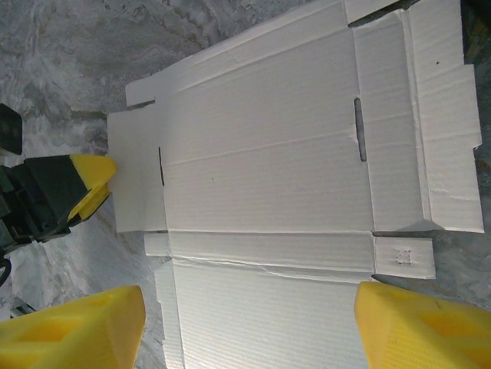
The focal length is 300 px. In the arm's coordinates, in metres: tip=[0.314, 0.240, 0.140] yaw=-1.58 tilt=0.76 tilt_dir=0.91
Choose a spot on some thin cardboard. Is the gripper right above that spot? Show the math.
Thin cardboard: pixel (242, 163)
Going straight down, the gripper lands at: (363, 235)
Offset right in the picture ≈ -0.093 m
Offset up in the picture ≈ 0.050 m
Picture right, in the arm's axes = (cos(yaw), sin(yaw)) = (cos(-1.58), sin(-1.58)) = (-0.009, -1.000)
Picture up, in the arm's axes = (-sin(yaw), cos(yaw)) = (1.000, -0.009)
Move = offset right * picture right + offset up * picture up = -0.093 * (-0.009, -1.000) + 0.050 * (1.000, -0.009) = (0.051, 0.093) m
Target = tip + move = (0.314, 0.240) + (0.051, 0.093) = (0.365, 0.333) m
Distance to move = sqrt(0.051^2 + 0.093^2) = 0.106 m
Lined up (within 0.02 m)? 0.106 >= 0.02, so no
